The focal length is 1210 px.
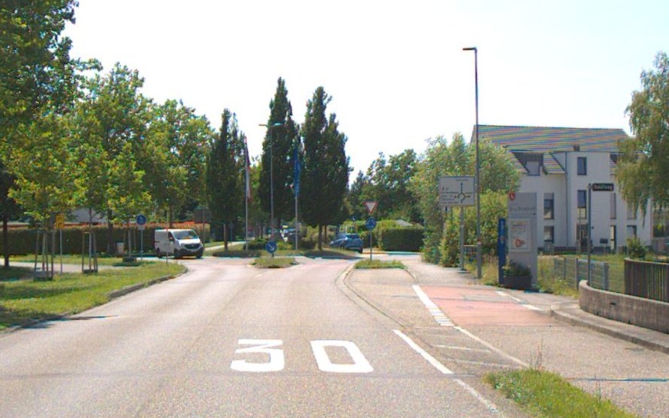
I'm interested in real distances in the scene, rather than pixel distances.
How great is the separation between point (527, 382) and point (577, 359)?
3.35 metres

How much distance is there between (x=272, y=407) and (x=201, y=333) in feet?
25.5

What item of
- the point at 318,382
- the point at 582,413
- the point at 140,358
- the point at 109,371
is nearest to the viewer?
the point at 582,413

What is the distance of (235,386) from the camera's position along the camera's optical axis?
1182 centimetres

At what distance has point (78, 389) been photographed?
1167 centimetres

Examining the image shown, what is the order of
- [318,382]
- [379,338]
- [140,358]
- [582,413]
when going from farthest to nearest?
[379,338], [140,358], [318,382], [582,413]

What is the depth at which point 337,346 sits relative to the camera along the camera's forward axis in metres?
16.2

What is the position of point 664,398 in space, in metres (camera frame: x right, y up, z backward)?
(3.14, -1.71, -11.53)

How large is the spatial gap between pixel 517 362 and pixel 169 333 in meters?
5.93

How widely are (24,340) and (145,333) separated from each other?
1.82 metres

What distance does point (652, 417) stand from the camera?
1016 cm

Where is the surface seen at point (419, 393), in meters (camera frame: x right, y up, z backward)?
(0.80, -1.67, -11.46)

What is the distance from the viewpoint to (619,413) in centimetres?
986

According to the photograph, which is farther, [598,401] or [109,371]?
[109,371]

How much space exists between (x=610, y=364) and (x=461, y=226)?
4256 cm

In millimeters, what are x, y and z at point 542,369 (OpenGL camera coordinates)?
(2241, -1654, -13065)

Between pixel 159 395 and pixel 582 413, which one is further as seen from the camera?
pixel 159 395

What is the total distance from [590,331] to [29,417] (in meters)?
11.4

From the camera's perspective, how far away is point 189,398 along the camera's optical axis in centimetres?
1083

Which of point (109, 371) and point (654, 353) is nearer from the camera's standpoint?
point (109, 371)

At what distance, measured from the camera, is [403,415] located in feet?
33.1

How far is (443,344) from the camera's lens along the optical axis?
54.9 feet

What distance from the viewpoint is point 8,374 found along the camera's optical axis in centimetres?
1312
